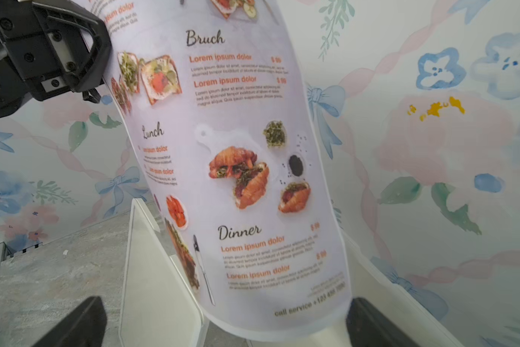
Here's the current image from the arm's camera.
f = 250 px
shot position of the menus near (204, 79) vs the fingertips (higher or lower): Higher
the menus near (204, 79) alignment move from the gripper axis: Left by 18 mm, up by 65 mm
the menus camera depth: 147 mm
